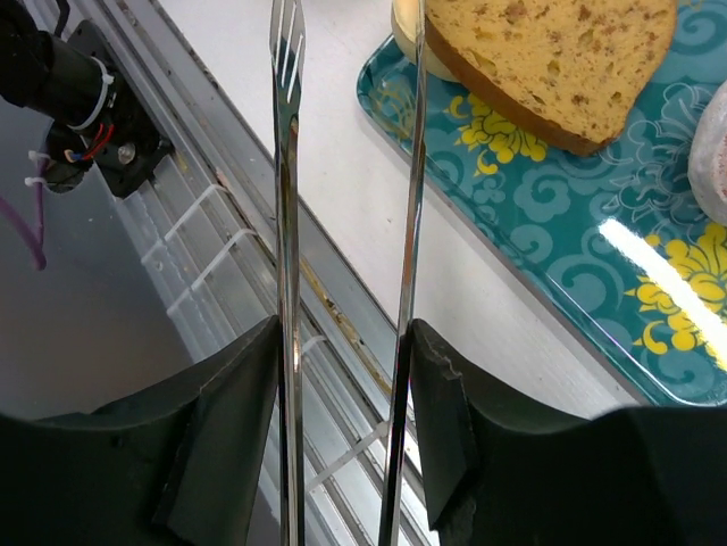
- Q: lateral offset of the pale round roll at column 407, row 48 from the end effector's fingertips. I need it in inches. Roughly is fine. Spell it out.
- Right one inch
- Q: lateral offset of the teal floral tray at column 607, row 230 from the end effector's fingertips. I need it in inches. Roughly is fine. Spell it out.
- Right five inches
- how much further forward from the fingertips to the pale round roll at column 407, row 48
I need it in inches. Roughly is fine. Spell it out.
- Six inches
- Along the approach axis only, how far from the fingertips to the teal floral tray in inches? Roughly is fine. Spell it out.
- Three inches
